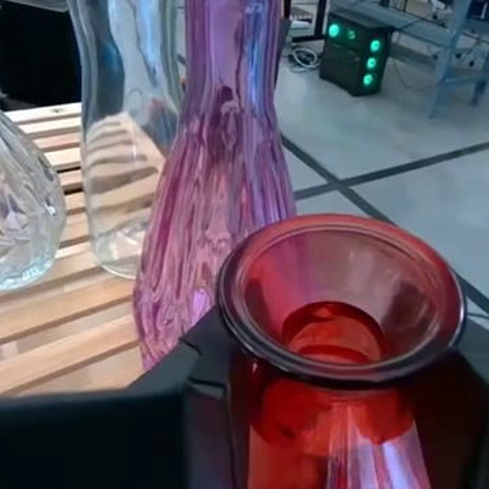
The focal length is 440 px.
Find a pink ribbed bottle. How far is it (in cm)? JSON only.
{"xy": [226, 196], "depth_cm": 14.7}
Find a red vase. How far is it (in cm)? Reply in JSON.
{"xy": [341, 299], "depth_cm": 10.5}
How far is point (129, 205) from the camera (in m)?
0.216
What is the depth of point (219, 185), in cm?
14.6
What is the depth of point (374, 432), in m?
0.082
